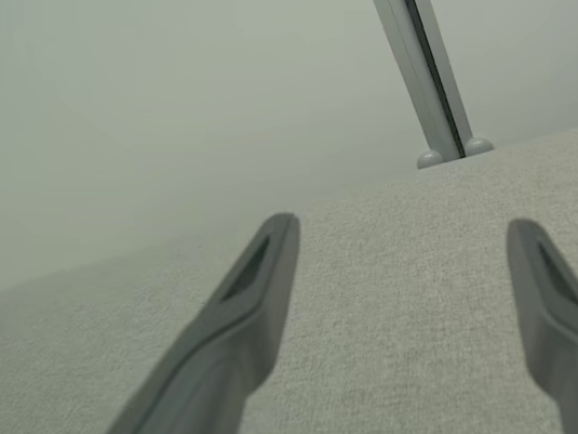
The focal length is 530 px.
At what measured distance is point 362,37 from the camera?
2.212ft

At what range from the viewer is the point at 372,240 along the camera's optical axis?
14.40 inches

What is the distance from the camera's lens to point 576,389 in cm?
6.8

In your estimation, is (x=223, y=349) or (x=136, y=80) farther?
(x=136, y=80)

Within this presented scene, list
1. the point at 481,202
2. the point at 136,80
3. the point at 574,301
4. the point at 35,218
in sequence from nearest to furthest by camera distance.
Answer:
the point at 574,301
the point at 481,202
the point at 136,80
the point at 35,218

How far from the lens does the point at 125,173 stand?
0.921 meters

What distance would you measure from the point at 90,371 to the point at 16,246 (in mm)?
800

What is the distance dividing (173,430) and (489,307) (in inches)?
8.65

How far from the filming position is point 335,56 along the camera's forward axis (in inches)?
27.57

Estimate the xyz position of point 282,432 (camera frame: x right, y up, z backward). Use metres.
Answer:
(-0.002, -0.101, -0.258)

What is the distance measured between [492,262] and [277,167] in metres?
0.563

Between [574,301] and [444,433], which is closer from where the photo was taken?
[574,301]

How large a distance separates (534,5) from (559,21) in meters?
0.036

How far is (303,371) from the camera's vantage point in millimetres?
286

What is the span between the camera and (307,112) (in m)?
0.757

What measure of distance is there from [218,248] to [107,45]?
1.507ft

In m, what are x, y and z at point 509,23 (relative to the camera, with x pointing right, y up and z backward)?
(0.266, 0.239, -0.601)

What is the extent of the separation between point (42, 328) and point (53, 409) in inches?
5.67

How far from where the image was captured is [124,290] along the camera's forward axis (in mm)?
492

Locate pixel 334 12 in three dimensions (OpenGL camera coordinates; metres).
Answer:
(0.057, 0.261, -0.669)

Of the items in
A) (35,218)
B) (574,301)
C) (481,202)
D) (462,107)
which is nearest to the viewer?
(574,301)

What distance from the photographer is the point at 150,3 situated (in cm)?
74.4

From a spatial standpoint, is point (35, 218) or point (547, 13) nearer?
point (547, 13)
